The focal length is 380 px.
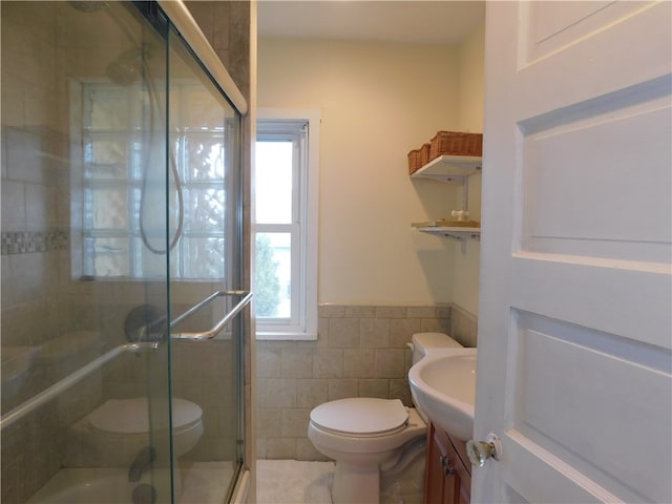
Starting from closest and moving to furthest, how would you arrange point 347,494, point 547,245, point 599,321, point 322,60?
point 599,321 → point 547,245 → point 347,494 → point 322,60

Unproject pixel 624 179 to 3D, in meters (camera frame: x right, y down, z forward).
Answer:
(0.42, -0.11, 0.54)

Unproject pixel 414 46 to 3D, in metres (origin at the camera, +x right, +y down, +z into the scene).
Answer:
(0.45, -1.17, 2.15)

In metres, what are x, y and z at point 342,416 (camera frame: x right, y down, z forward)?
(0.03, 0.80, 1.84)

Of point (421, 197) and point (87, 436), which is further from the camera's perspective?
point (421, 197)

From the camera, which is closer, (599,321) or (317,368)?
(599,321)

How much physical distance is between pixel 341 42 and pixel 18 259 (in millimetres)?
1881

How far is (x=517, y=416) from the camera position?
74cm

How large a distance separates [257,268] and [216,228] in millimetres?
1050

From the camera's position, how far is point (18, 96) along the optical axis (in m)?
0.95

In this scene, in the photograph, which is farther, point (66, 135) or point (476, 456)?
point (66, 135)

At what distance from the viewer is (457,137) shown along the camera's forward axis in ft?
5.41

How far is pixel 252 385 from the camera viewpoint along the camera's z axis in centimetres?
149

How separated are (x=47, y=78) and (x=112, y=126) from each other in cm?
24

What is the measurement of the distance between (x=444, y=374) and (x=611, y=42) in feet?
4.21

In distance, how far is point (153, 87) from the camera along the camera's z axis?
3.07 feet

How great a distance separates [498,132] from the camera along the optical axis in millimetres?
790

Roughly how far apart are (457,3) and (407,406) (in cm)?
210

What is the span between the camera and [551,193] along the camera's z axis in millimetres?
662

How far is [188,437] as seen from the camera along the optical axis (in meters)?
1.10

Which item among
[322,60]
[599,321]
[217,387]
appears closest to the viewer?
[599,321]

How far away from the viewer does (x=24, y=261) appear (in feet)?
3.23

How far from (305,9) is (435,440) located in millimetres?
2081
